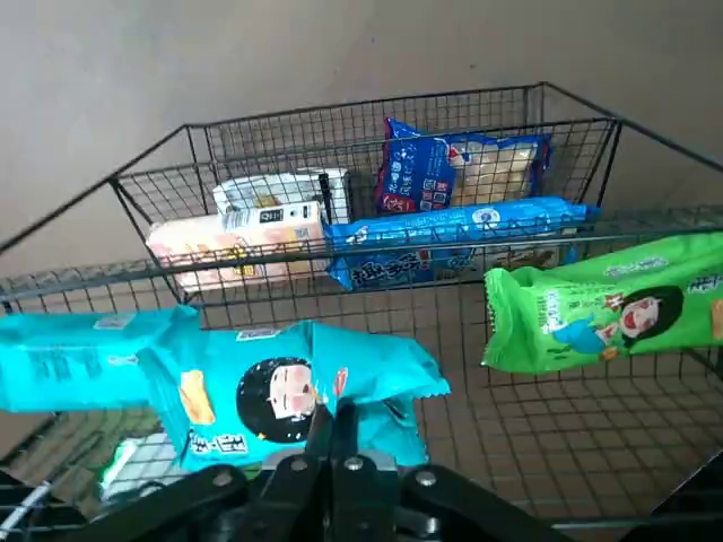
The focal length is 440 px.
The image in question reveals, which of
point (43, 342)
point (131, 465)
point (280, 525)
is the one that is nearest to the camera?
point (280, 525)

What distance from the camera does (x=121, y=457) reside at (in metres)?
0.699

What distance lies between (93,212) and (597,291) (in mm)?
619

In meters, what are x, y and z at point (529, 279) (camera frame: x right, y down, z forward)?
(0.074, 0.003, 0.194)

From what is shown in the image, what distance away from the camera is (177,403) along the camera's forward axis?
0.573ft

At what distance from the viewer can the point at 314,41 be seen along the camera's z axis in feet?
1.681

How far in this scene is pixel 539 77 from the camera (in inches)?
20.11

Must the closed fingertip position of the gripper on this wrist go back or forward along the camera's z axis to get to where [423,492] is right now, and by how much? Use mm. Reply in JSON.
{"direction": "back", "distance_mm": 59}

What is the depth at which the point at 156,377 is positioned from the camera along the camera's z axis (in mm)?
177

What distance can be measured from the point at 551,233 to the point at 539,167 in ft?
0.559

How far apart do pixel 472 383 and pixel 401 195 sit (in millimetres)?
298

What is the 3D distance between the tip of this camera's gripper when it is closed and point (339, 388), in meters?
0.015

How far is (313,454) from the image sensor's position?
0.382ft

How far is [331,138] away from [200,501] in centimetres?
50.1

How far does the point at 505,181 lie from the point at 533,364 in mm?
343

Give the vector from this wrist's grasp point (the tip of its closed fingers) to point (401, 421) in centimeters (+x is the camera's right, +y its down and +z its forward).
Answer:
(2.2, -0.1, 0.0)

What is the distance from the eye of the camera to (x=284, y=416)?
165 millimetres

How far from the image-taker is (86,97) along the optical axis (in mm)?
544

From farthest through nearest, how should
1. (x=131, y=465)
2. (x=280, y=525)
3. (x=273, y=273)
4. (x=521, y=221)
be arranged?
1. (x=131, y=465)
2. (x=273, y=273)
3. (x=521, y=221)
4. (x=280, y=525)

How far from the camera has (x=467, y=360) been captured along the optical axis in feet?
2.042

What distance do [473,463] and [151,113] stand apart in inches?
26.40

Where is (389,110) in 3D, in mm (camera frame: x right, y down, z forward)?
(32, -198, 531)

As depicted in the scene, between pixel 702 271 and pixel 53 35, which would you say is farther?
pixel 53 35

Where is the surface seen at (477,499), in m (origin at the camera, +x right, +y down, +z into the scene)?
(0.024, 0.048, 0.093)

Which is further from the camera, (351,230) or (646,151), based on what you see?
(646,151)

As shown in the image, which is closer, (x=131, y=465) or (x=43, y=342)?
(x=43, y=342)

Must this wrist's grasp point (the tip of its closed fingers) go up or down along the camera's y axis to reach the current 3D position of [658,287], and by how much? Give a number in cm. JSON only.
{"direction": "up", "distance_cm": 4.9}
